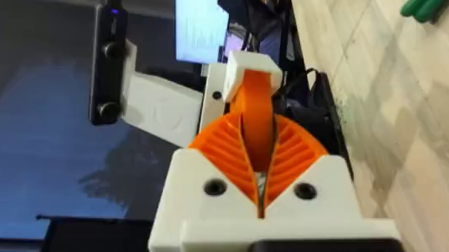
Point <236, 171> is 19 centimetres above the table.
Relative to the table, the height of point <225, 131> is 19 centimetres.
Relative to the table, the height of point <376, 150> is 0 centimetres.
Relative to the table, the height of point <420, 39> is 0 centimetres.
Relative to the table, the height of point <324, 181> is 16 centimetres.
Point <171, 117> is 23 centimetres above the table.
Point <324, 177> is 16 centimetres above the table.
